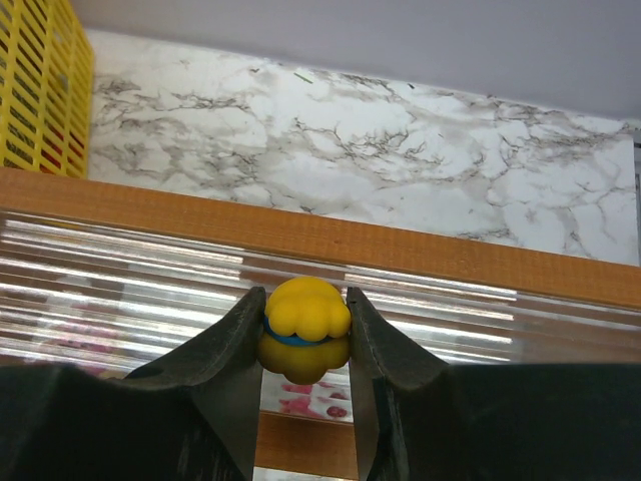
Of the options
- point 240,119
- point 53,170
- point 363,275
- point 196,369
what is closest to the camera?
point 196,369

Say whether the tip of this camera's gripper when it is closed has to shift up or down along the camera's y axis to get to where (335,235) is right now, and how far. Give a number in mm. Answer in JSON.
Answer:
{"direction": "up", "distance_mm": 23}

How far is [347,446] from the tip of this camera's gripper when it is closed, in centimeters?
6.4

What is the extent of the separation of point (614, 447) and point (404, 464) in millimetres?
38

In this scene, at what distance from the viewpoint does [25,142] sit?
341mm

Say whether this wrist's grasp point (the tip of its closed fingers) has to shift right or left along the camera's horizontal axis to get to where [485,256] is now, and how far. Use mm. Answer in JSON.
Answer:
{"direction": "right", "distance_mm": 79}

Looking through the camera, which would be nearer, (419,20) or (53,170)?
(53,170)

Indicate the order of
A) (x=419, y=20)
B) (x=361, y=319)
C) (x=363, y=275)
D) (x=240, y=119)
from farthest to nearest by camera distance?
(x=240, y=119) > (x=419, y=20) > (x=363, y=275) > (x=361, y=319)

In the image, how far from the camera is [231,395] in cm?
9.0

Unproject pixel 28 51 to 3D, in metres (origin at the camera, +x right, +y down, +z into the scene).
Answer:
(-0.266, -0.173, 0.352)

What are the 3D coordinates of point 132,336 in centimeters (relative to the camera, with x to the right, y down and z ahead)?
(-9.0, 4.4, 18.4)

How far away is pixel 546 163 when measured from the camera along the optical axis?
0.517m

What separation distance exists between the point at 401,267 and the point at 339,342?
0.062m

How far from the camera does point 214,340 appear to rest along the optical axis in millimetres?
93

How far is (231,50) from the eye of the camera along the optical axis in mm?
530

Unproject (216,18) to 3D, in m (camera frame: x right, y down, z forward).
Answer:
(-0.132, -0.278, 0.484)

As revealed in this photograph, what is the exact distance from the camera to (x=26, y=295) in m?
0.185

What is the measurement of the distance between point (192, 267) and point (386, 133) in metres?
0.390

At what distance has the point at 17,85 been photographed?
33.3 centimetres

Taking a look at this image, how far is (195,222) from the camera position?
0.173 m

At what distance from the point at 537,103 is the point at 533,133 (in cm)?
4.8

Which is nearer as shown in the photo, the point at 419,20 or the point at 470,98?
the point at 419,20

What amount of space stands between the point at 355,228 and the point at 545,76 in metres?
0.466

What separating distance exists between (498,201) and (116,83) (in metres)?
0.516

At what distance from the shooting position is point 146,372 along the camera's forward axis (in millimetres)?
73

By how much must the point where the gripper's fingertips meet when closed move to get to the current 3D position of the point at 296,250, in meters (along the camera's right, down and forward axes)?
(-0.005, -0.016, 0.023)
